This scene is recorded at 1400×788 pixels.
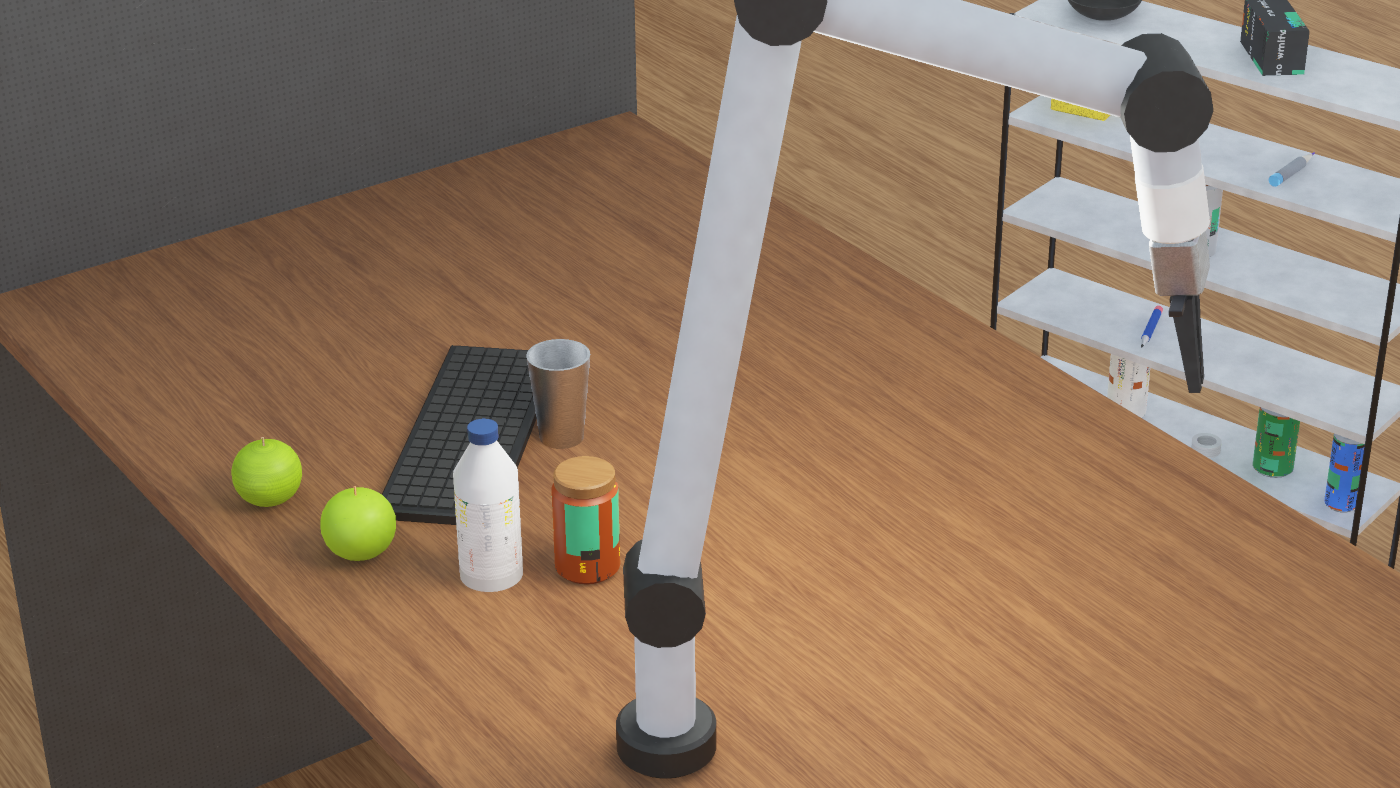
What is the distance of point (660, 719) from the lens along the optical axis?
2.25 m

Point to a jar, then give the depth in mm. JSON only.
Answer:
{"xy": [585, 520], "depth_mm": 2483}

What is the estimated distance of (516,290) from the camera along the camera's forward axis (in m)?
3.08

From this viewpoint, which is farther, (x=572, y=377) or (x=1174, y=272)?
(x=572, y=377)

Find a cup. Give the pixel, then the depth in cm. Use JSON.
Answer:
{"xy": [559, 390], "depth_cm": 270.8}

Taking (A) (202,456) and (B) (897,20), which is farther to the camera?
(A) (202,456)

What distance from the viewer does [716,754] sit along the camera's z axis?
90.27 inches

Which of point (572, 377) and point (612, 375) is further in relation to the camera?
point (612, 375)

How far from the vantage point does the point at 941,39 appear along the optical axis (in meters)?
1.92

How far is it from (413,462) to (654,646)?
0.60m

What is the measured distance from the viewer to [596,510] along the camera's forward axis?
2480 millimetres

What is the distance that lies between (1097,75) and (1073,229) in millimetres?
2109

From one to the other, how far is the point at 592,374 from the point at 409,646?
55.4 centimetres

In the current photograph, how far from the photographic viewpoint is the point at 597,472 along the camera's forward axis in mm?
2491

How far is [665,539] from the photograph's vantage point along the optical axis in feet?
7.06

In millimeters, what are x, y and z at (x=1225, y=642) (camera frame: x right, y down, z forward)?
(516, 244, 2437)

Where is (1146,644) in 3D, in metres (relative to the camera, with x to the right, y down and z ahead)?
(0.438, 0.246, 2.435)

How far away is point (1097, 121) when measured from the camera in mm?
3975

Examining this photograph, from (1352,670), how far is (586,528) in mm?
761
